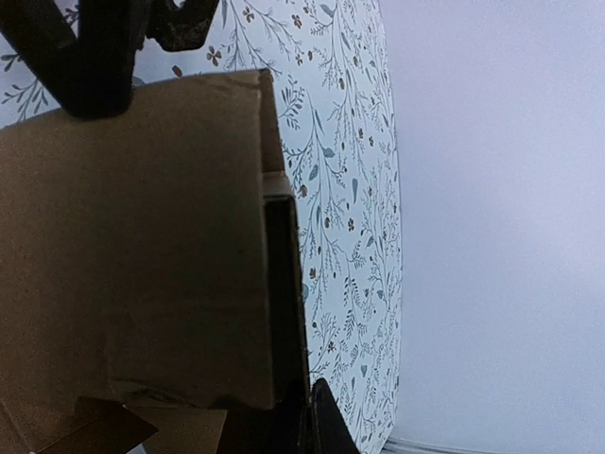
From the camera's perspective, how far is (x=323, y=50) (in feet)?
1.07

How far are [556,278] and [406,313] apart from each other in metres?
0.30

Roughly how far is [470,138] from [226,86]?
0.55 metres

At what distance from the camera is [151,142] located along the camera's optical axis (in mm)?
54

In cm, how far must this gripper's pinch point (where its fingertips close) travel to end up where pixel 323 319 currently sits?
23.5

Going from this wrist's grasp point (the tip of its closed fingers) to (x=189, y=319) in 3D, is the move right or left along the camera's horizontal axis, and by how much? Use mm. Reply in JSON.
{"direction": "left", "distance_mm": 22}

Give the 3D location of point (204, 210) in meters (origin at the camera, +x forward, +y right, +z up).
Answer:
(0.056, -0.018, 0.003)

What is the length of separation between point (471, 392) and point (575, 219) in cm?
38.6

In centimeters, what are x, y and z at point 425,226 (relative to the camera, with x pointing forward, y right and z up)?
(55.8, 22.1, -0.2)

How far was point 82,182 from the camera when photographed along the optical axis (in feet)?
0.17

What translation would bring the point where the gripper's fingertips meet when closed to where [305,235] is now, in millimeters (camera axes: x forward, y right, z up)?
(202, 0, 44)

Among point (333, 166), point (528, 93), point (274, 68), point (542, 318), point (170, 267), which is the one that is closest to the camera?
point (170, 267)

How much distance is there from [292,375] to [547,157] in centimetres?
56.5

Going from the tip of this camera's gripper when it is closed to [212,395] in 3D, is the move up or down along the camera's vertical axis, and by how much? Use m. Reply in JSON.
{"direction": "up", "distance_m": 0.019}

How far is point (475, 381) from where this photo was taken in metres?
0.53

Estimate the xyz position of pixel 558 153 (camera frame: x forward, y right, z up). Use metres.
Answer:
(0.415, 0.426, 0.120)

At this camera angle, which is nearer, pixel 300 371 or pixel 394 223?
pixel 300 371

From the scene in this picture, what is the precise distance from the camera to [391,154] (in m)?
0.54

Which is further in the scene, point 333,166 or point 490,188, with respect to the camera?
point 490,188

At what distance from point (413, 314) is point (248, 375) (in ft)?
1.94

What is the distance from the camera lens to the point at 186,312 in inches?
2.17

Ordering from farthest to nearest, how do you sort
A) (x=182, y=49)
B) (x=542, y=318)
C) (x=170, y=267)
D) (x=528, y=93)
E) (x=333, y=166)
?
1. (x=542, y=318)
2. (x=528, y=93)
3. (x=333, y=166)
4. (x=182, y=49)
5. (x=170, y=267)

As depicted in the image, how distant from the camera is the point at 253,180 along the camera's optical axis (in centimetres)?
5.8

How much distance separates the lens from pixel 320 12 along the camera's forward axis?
32.4 centimetres

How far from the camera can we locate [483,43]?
0.45 metres

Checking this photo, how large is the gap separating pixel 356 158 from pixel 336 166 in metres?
0.07

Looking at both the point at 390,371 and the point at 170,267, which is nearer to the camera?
the point at 170,267
